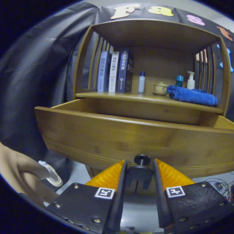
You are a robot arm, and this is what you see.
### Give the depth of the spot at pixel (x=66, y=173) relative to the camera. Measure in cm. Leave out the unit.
64.1

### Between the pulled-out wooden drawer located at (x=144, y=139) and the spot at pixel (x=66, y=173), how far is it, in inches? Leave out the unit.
31.4

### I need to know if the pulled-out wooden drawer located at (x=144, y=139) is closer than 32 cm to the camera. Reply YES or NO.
YES.

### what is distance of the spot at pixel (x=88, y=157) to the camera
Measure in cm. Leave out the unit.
20.0

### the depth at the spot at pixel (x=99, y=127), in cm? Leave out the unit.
16.9

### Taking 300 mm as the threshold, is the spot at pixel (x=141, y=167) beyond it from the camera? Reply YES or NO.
NO.

